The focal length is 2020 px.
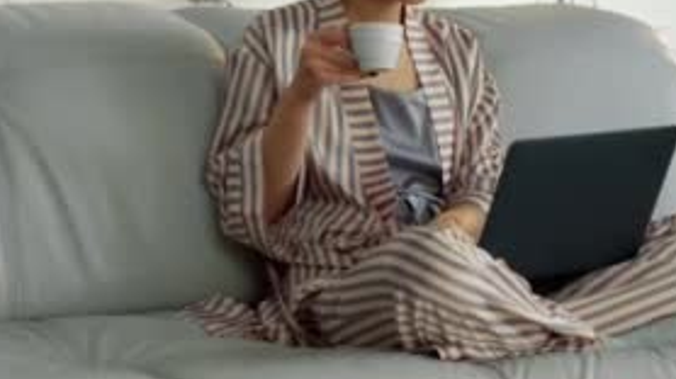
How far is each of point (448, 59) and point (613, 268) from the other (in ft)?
1.39

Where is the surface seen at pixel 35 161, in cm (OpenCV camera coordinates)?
(-39, -4, 261)

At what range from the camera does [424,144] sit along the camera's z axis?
8.88ft

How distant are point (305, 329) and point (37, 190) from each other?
0.41 meters

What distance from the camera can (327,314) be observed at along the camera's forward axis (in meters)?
2.40

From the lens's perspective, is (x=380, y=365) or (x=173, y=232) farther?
(x=173, y=232)

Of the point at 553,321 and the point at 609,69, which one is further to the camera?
the point at 609,69

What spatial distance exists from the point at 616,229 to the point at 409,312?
1.14 ft

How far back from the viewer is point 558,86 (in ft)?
9.55

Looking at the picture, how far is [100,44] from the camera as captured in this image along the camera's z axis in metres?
2.71

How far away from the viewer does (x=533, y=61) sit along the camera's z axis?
2.92m

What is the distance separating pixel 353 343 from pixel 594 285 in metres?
0.32

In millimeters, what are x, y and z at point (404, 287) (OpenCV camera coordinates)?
(76, 112, 2296)

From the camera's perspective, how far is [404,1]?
2.65 metres

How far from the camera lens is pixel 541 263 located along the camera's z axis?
2447mm

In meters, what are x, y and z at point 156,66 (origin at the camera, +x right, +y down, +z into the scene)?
(-0.24, -0.17, 2.71)

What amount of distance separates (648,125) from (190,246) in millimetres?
738

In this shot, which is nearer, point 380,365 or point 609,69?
point 380,365

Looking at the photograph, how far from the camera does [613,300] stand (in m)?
2.45

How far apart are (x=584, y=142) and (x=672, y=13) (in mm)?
2564

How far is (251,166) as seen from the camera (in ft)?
8.41
